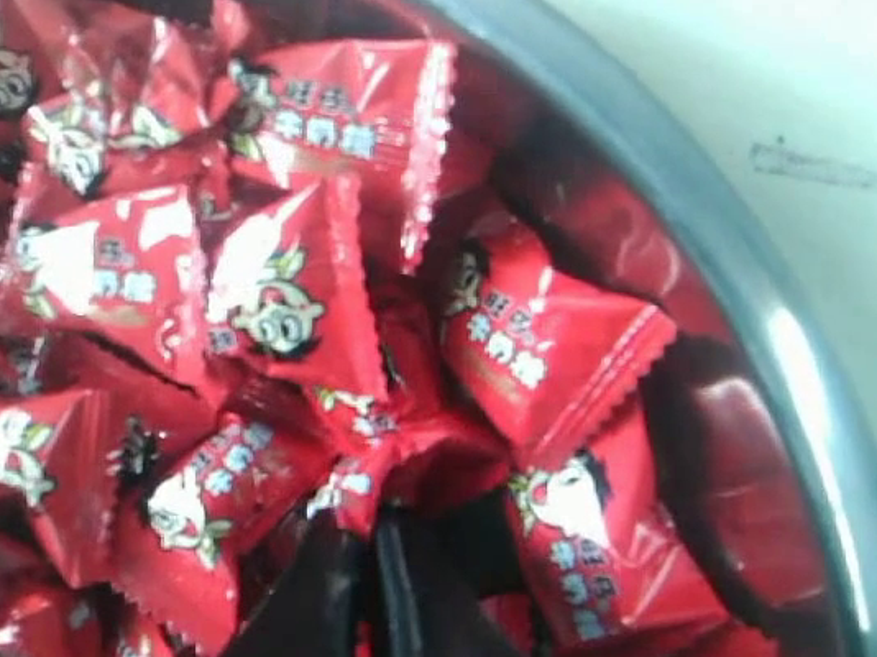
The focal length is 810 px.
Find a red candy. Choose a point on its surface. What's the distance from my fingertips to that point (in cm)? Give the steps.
Where the fingertips would meet: pixel (368, 565), depth ≈ 12.0 cm
Red candy: pixel (321, 109), depth ≈ 11.1 cm
Ahead = object depth - fingertip depth = 11.1 - 12.0 = -0.9 cm
Right of the fingertips ≈ -0.6 cm
Down from the fingertips ≈ -6.5 cm
Distance = √(ahead² + right² + down²) = √((-0.9)² + (-0.6)² + (-6.5)²) = 6.6 cm
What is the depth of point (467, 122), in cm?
11.2
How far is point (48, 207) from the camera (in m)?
0.128
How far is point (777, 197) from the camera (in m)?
0.124
